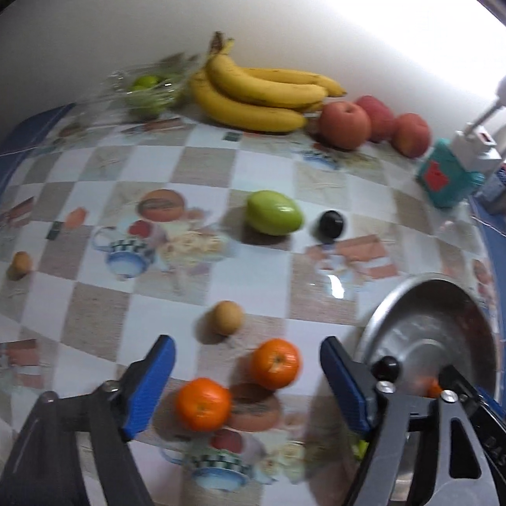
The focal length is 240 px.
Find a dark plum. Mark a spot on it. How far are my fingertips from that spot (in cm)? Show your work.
Where the fingertips would meet: at (244, 336), depth ≈ 13.1 cm
Dark plum: at (332, 225), depth ≈ 21.0 cm
Ahead = object depth - fingertip depth = 21.0 - 13.1 = 7.9 cm
Right of the fingertips ≈ 8.2 cm
Down from the fingertips ≈ -8.0 cm
Distance = √(ahead² + right² + down²) = √(7.9² + 8.2² + (-8.0)²) = 13.9 cm
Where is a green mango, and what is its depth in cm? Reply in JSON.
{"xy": [271, 211], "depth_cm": 19.4}
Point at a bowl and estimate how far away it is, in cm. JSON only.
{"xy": [432, 311], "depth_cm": 20.1}
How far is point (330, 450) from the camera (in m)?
0.153
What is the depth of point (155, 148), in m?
0.257
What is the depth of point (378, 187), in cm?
26.1
